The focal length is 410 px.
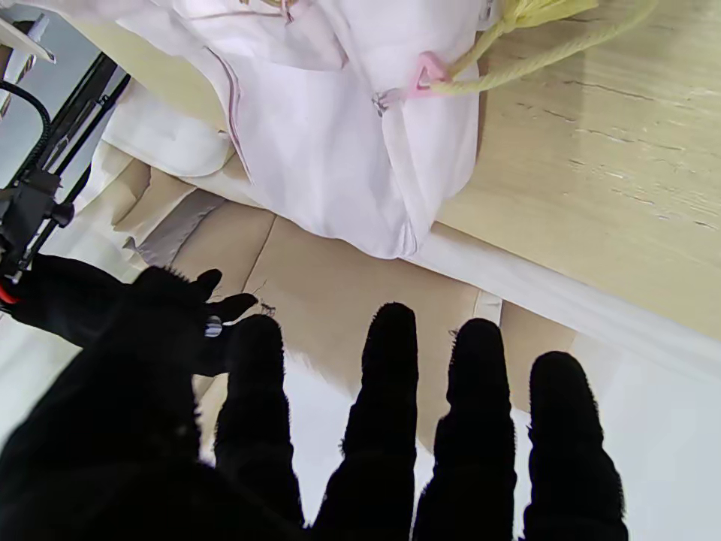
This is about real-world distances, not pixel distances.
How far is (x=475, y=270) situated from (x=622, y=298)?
0.564ft

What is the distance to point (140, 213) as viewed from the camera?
0.98 m

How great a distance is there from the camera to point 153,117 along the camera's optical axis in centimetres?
93.4

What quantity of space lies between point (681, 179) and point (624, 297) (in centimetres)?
24.3

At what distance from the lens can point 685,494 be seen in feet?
1.26

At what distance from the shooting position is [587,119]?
0.848 ft

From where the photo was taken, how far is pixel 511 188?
39.1cm

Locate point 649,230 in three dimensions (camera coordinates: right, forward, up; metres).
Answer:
(0.231, 0.323, 0.032)

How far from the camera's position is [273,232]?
70.1 cm

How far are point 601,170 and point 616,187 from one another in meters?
0.02

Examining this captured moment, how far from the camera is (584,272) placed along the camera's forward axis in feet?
1.52

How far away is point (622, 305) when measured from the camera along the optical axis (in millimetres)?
468

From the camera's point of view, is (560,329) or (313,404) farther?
(313,404)

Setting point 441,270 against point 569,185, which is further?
point 441,270

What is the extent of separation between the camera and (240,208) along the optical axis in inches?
29.72

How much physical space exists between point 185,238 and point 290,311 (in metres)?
0.29

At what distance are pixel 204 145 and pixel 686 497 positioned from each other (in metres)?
0.92

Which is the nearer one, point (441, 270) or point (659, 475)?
point (659, 475)

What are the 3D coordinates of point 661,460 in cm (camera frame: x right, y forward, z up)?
(30.3, 40.0, -19.1)

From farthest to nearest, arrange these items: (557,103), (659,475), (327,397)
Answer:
1. (327,397)
2. (659,475)
3. (557,103)

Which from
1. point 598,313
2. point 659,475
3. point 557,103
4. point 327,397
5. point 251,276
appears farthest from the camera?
point 251,276

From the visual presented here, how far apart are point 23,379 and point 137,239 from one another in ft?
1.14

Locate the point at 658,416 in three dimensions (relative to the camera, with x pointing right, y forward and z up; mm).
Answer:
(310, 415, -152)
